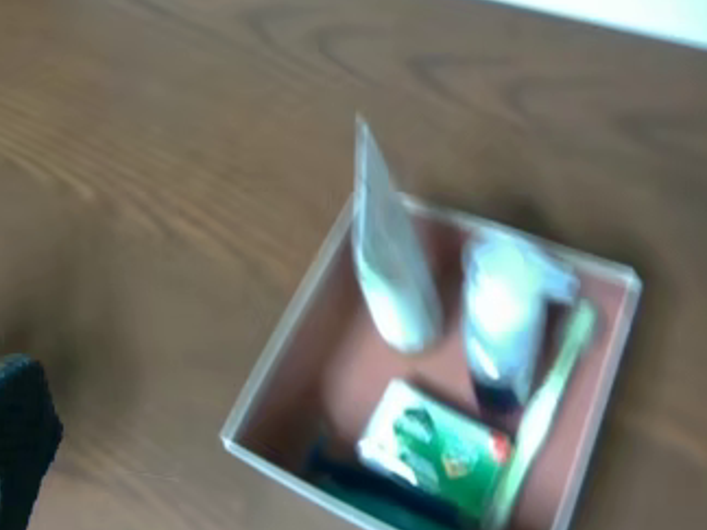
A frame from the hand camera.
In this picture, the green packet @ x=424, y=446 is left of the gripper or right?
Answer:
Right
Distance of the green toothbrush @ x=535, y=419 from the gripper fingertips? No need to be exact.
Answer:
About 40 cm
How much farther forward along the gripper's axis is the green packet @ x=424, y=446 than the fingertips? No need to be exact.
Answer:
About 26 cm
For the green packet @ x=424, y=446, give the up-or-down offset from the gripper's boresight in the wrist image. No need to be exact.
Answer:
28 cm down
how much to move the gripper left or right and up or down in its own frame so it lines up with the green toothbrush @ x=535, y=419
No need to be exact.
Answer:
10 cm right; 27 cm down
